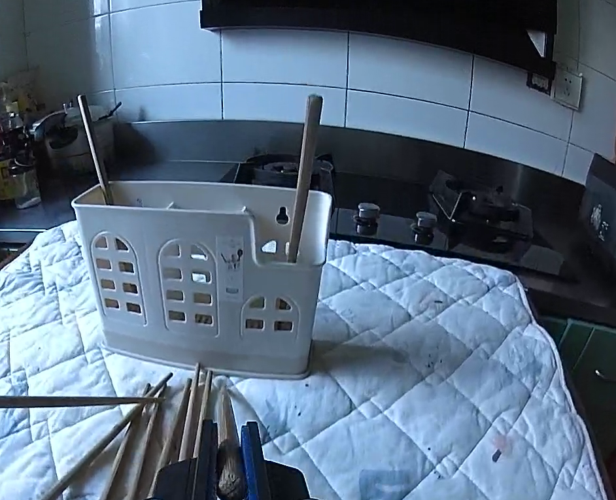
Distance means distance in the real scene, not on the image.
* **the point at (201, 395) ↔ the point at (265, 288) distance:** 4 inches
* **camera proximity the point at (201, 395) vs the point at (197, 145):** the point at (201, 395)
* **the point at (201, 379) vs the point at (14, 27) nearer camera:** the point at (201, 379)
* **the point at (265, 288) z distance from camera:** 11 inches
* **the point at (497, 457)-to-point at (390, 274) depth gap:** 9 inches
